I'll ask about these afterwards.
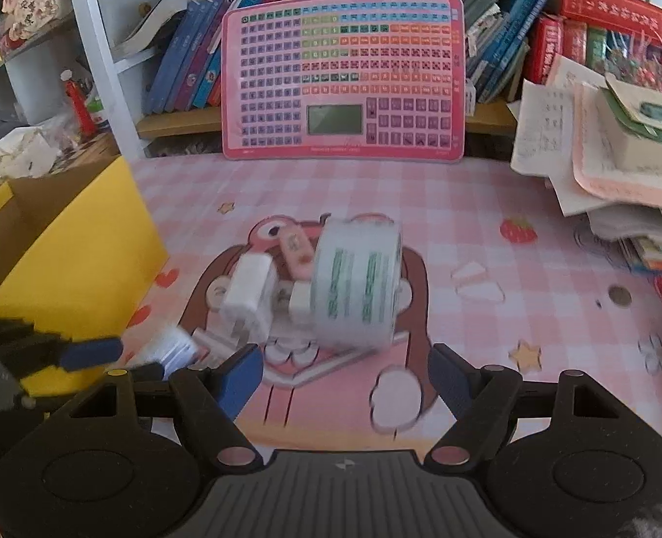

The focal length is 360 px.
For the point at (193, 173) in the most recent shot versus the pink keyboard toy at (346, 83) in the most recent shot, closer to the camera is the pink keyboard toy at (346, 83) in the most recent shot.
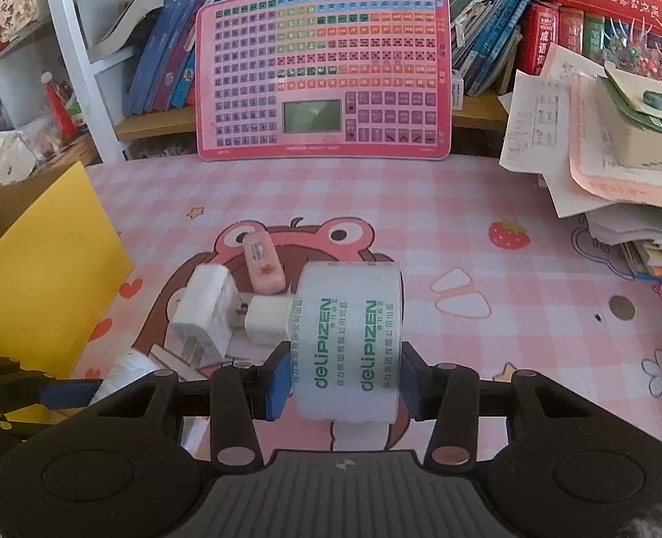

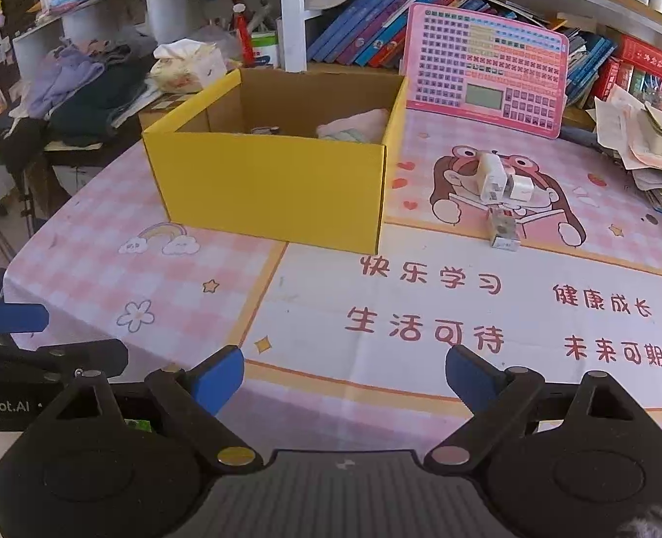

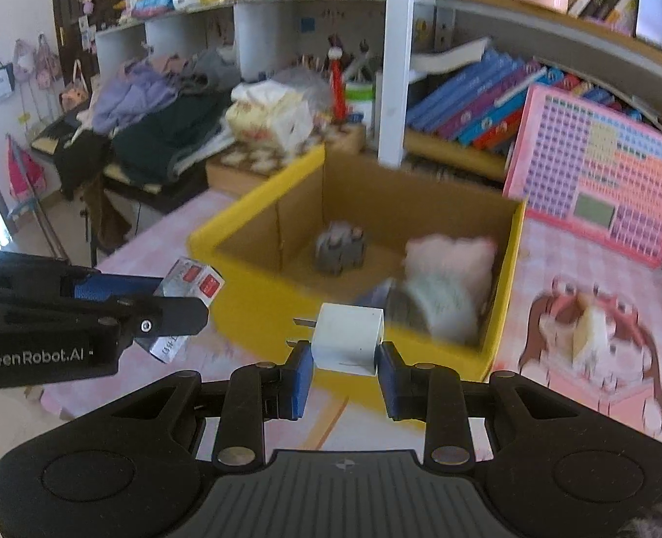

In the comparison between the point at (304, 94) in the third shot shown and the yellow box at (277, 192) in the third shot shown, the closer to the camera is the yellow box at (277, 192) in the third shot shown.
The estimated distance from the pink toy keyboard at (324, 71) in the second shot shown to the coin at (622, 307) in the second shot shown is 381 mm.
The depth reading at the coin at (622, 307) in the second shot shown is 216 mm.
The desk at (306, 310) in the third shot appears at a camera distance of 311 mm.
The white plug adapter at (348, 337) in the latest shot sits 139 mm from the camera.
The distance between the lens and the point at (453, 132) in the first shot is 396 mm.
